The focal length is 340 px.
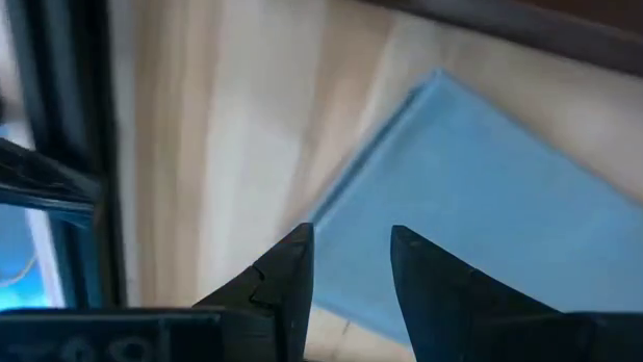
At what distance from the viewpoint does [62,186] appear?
0.380 feet

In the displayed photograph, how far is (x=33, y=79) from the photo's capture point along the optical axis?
0.106 meters

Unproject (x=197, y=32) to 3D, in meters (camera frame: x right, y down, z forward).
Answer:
(-0.044, -0.053, 0.121)

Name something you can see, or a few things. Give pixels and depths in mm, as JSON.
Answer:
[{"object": "napkin", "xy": [492, 234], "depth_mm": 138}]

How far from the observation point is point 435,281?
73 mm

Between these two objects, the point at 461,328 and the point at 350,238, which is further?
the point at 350,238

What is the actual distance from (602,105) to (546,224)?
0.159ft

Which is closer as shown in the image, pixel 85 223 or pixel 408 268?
pixel 408 268

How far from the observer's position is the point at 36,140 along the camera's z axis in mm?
115

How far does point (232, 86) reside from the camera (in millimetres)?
130

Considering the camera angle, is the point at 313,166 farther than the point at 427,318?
Yes

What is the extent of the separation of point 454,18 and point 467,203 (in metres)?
0.069

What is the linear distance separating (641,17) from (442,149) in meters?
0.066

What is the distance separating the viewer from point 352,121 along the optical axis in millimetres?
129

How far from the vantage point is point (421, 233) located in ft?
0.466

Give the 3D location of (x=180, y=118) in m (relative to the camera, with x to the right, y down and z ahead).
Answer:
(-0.058, -0.026, 0.140)

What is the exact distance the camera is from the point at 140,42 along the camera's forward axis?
0.403 ft

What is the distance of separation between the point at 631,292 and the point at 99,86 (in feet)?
0.766
